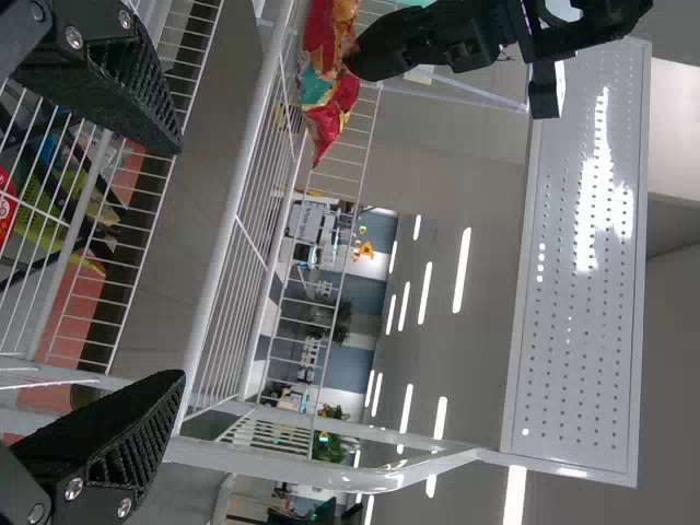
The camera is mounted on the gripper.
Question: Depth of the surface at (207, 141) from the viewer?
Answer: Somewhere near 75.1 cm.

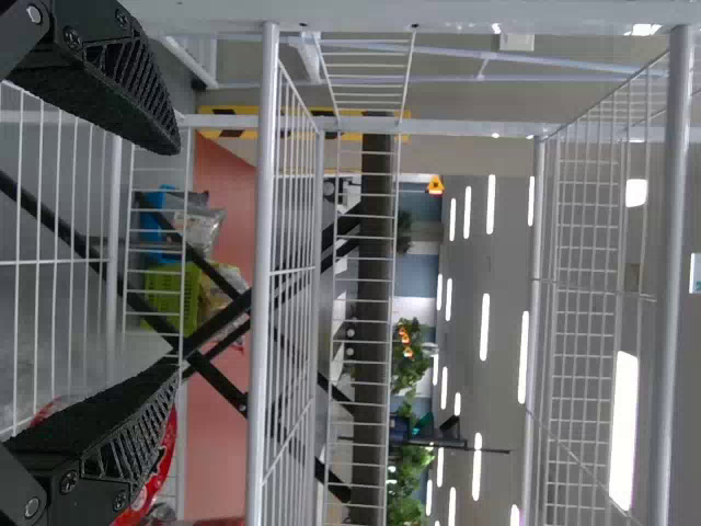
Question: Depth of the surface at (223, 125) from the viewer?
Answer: Somewhere near 55.0 cm.

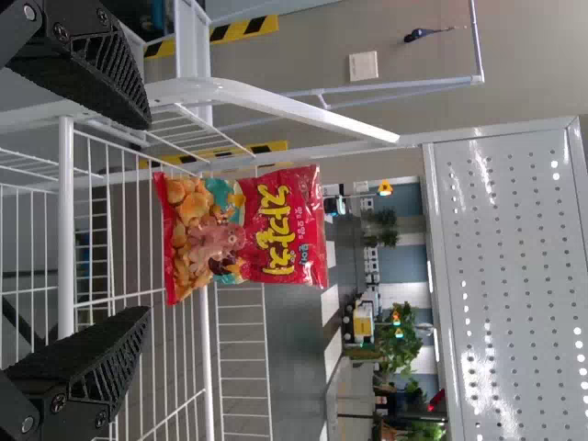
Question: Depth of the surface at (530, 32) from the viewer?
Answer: Somewhere near 139.5 cm.

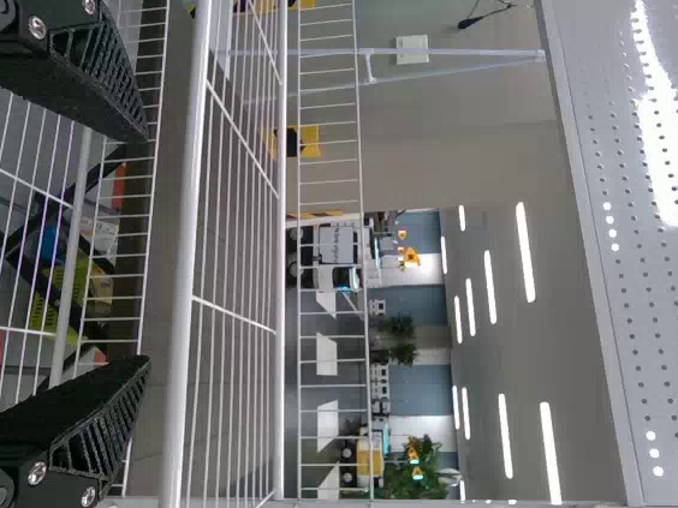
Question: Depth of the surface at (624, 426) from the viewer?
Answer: Somewhere near 47.5 cm.

